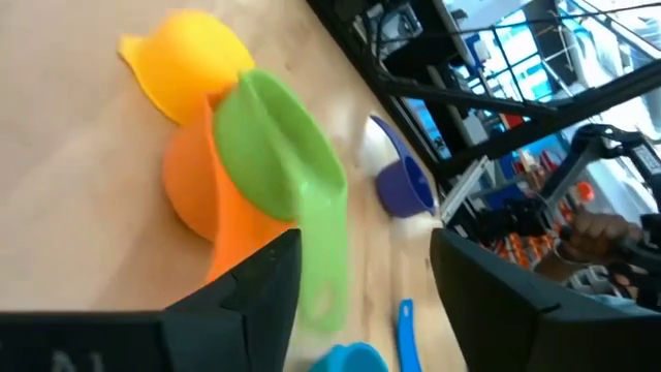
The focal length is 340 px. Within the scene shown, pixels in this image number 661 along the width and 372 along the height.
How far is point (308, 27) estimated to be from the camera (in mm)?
450

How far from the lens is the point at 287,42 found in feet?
1.238

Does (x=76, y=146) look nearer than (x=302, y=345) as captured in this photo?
Yes

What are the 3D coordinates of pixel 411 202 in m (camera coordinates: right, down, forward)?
(0.091, 0.015, 0.388)

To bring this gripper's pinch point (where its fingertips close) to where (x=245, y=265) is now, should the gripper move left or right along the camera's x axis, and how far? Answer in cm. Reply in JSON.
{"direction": "left", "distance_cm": 3.1}

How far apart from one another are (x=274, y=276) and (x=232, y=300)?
15 millimetres

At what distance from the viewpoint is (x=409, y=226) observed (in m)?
0.468

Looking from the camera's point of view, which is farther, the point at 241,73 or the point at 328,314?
the point at 328,314

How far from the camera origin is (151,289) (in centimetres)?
15.0

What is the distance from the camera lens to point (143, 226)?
15.9 centimetres

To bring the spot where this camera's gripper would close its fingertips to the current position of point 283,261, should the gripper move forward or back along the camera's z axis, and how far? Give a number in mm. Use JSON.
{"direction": "back", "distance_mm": 25}

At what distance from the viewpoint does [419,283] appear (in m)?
0.418

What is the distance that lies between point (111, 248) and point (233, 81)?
111mm

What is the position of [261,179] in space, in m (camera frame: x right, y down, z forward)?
(-0.032, -0.005, 0.150)

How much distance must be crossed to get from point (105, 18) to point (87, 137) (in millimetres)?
83

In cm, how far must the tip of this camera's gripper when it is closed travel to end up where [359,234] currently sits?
22.8

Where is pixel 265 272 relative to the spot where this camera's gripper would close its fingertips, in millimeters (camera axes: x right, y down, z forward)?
(-25, -1, -35)

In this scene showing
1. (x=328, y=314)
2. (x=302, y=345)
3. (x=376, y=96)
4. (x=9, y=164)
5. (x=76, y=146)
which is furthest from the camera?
(x=376, y=96)

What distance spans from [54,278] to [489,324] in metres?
0.147

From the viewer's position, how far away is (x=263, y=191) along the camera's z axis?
0.497ft

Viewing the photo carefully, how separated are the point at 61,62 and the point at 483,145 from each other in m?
0.620

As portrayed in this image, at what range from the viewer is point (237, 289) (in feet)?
0.219

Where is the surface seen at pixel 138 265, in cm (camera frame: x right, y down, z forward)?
(-8.8, 3.4, 15.0)

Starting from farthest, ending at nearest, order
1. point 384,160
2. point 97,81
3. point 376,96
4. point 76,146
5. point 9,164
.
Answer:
point 376,96, point 384,160, point 97,81, point 76,146, point 9,164

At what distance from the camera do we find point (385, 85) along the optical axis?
56.1 cm

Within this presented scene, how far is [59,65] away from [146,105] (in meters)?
0.041

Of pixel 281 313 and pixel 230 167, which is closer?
pixel 281 313
